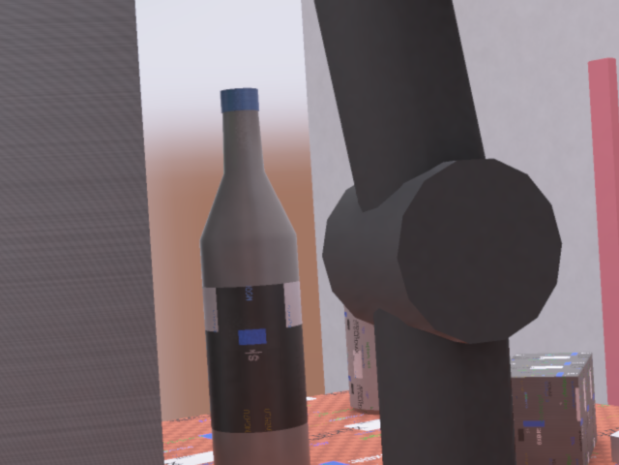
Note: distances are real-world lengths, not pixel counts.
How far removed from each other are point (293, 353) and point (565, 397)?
0.671 feet

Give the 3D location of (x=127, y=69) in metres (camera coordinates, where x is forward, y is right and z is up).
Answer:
(0.637, -0.099, 0.089)

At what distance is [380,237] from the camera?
0.544 m

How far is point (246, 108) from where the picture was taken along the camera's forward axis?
0.900 meters

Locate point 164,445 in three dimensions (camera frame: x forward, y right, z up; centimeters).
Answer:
(106.8, -13.2, -19.4)

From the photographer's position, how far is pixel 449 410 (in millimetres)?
551

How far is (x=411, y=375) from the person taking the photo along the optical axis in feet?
1.824

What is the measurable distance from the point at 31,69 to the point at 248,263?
29.3 cm

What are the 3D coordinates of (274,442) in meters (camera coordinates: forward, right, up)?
(0.882, -0.027, -0.158)

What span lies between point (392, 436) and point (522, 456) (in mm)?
321

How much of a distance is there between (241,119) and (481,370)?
0.401 metres

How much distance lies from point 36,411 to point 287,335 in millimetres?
294

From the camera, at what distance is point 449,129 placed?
1.800ft

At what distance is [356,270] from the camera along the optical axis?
572 mm

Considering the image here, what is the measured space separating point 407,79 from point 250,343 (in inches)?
14.95

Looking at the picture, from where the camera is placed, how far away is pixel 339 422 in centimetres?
112.6

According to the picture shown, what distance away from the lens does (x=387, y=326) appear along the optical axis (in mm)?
566

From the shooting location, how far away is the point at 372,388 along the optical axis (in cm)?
115.1

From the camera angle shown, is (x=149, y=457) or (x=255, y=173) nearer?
(x=149, y=457)
